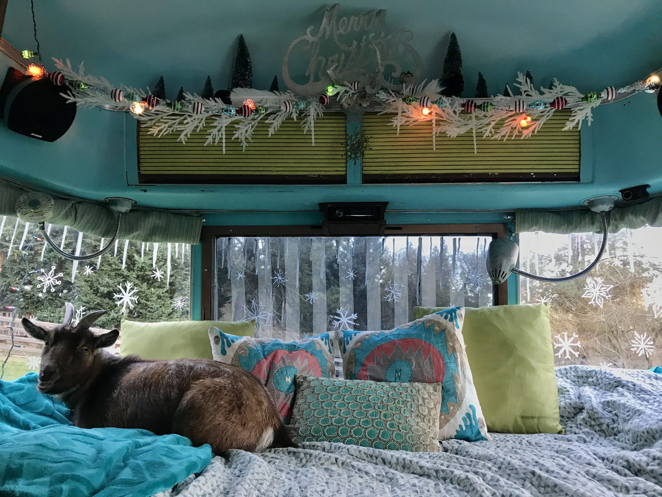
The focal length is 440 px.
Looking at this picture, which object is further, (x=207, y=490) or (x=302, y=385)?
(x=302, y=385)

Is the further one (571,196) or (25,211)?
(571,196)

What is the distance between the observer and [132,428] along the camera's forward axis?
139 cm

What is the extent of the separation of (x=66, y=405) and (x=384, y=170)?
1.58m

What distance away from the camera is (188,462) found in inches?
42.9

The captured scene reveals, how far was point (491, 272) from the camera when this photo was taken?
7.00ft

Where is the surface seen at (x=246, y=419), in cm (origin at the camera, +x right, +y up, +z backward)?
(-27, -54, -138)

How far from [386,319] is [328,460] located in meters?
1.27

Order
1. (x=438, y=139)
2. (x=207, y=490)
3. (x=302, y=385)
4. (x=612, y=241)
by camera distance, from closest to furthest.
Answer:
(x=207, y=490)
(x=302, y=385)
(x=438, y=139)
(x=612, y=241)

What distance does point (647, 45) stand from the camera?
1853 millimetres

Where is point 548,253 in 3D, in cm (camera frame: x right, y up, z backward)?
(129, -3, -262)

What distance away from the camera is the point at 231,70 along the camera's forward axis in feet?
6.63

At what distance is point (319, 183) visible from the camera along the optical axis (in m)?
2.10

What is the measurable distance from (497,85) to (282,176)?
109 centimetres

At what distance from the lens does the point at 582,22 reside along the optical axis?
1.82 meters

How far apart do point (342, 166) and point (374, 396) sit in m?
1.05

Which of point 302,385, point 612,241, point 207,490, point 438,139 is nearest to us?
point 207,490

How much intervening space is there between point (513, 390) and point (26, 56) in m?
2.33

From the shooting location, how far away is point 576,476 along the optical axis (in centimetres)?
118

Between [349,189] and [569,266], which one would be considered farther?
[569,266]

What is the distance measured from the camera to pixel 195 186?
2.08 meters

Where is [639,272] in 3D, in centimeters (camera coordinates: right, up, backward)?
(173, -14, -247)

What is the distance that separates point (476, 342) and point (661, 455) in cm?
82
